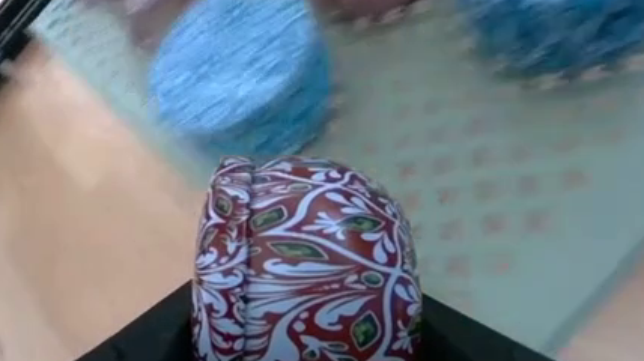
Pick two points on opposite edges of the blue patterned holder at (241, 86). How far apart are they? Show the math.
True span ≈ 6.2 cm
Edges: (151, 68), (328, 68)
Span in the image = 328 - 151 = 177 px
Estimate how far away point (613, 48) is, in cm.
13.9
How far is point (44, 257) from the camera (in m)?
0.417
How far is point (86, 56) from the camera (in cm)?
26.4
